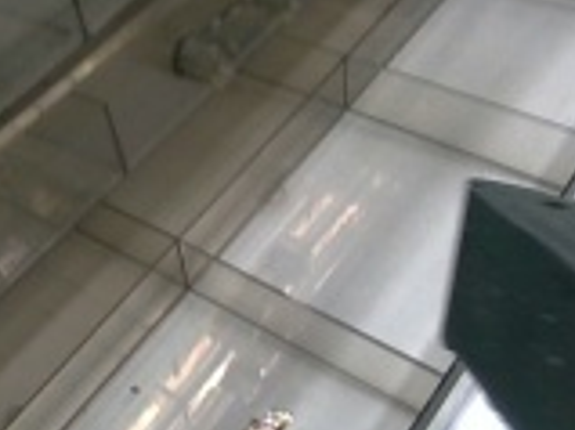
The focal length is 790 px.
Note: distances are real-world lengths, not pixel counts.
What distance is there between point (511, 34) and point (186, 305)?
12.9cm

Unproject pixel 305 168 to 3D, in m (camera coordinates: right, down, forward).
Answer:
(0.004, -0.012, 0.213)

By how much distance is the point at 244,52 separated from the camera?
6.78 inches

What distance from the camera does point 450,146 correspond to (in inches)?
8.49

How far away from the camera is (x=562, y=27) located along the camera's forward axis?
0.809 feet

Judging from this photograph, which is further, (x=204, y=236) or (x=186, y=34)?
(x=204, y=236)

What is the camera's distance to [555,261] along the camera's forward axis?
93 mm

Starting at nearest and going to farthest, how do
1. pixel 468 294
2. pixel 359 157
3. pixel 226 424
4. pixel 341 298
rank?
pixel 468 294
pixel 226 424
pixel 341 298
pixel 359 157

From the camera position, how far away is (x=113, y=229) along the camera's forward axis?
19.9 cm

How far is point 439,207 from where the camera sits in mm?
202

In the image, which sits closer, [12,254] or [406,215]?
[12,254]

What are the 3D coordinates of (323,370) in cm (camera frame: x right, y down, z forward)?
(0.7, 3.4, 17.1)

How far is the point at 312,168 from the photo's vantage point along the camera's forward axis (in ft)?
0.698

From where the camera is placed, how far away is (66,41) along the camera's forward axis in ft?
0.439

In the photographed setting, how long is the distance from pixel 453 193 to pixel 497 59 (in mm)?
54

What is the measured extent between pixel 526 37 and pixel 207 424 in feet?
0.491

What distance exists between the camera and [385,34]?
24.8cm

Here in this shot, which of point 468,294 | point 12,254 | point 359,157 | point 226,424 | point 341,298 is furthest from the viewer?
point 359,157

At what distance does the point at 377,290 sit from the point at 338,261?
0.012 m

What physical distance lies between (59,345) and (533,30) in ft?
0.535

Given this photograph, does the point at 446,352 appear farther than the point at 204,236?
No

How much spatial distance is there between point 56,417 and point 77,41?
0.266 feet

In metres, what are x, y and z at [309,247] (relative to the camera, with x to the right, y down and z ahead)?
(0.004, 0.008, 0.195)
